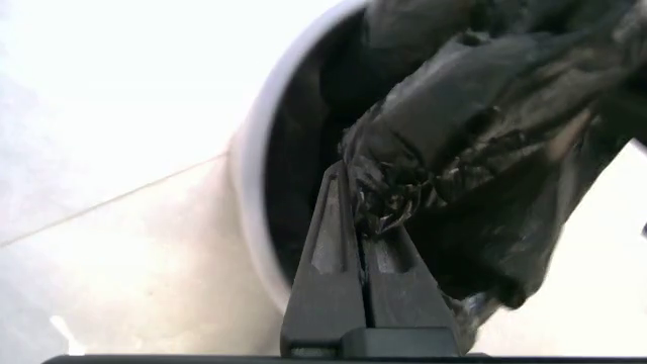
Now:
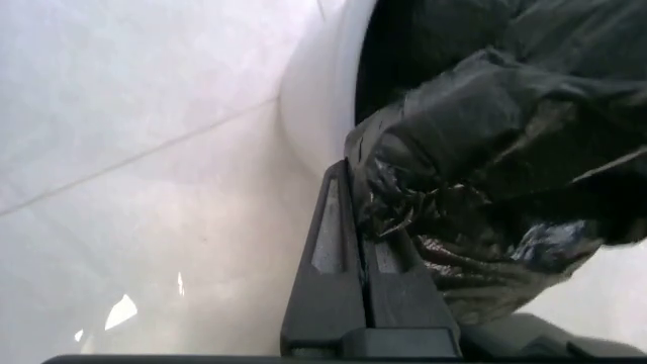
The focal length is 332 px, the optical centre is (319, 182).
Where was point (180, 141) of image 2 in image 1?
[127, 195]
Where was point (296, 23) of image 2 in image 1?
[245, 86]
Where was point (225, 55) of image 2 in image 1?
[176, 114]
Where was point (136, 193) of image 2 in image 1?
[79, 249]
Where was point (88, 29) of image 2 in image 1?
[37, 91]
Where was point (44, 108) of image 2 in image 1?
out of view
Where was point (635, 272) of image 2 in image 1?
[575, 307]
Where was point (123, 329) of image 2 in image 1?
out of view
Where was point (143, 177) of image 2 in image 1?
[86, 232]
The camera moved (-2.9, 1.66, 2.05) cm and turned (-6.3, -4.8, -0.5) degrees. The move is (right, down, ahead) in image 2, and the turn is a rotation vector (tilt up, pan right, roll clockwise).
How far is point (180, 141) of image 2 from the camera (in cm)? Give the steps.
Same point in image 1: (127, 195)
Lens distortion: small
With the camera's turn undone = (127, 195) rotated by (6.3, 4.8, 0.5) degrees = (162, 157)
Parallax in x = 162 − 180 = -18 px
Pixels from centre = 162 − 319 = -157 px
Depth = (focal length × move right − pixels from centre × move ahead) / parallax = (332 × (-2.9) − (-157) × 2.05) / (-18) = (-962.8 − (-321.85)) / (-18) = -640.95 / (-18) = 35.6 cm
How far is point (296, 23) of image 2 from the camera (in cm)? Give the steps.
Same point in image 1: (245, 86)
Lens distortion: small
With the camera's turn undone = (245, 86) rotated by (6.3, 4.8, 0.5) degrees = (272, 46)
Parallax in x = 272 − 296 = -24 px
Pixels from centre = 272 − 319 = -47 px
Depth = (focal length × move right − pixels from centre × move ahead) / parallax = (332 × (-2.9) − (-47) × 2.05) / (-24) = (-962.8 − (-96.35)) / (-24) = -866.45 / (-24) = 36.1 cm
